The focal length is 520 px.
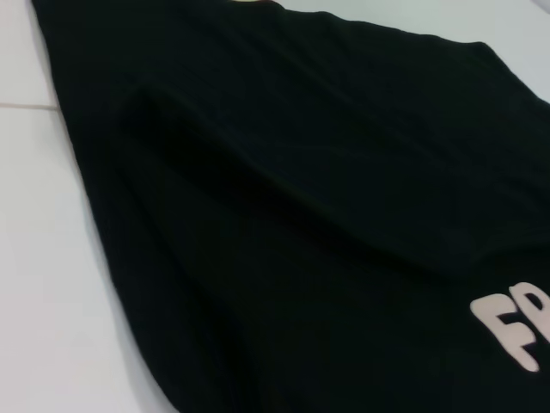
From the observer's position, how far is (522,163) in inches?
17.89

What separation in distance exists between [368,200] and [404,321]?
9.1 cm

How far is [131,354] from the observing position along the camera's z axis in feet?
0.690

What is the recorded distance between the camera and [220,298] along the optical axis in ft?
0.777

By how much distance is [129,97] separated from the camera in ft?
1.047

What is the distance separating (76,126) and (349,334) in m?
0.183

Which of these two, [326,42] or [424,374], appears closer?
[424,374]

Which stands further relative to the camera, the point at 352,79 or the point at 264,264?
the point at 352,79

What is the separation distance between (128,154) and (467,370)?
21.0 centimetres

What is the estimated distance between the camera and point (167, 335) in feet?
0.724

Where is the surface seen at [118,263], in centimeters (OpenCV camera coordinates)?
(-6.8, 2.5, 23.8)

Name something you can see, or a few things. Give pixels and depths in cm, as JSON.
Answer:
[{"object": "black shirt", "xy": [301, 216], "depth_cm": 29.8}]

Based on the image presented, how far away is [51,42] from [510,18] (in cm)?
74.6

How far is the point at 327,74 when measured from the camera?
45.1 centimetres

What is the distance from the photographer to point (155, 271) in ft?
0.791

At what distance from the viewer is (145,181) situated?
278 millimetres

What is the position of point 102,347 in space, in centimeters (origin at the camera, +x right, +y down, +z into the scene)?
(-6.6, 5.4, 20.8)
